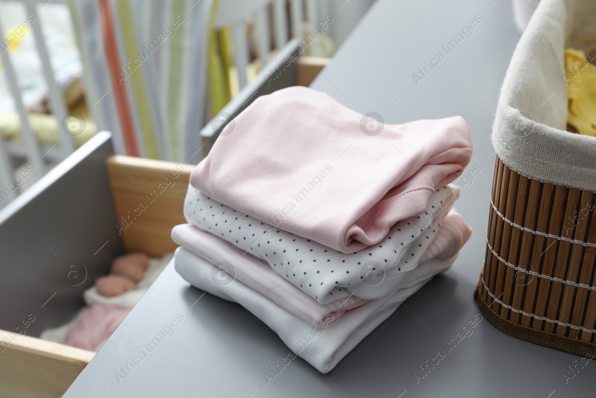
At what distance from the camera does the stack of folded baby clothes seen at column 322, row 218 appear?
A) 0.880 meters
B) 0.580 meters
B

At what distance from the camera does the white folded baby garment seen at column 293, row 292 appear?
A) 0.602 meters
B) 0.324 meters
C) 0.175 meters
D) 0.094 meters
A

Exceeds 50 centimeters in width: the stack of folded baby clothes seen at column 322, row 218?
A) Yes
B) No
B

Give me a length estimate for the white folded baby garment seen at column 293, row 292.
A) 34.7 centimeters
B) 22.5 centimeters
B

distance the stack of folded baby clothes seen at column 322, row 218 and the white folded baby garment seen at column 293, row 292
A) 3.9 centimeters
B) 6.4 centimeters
B

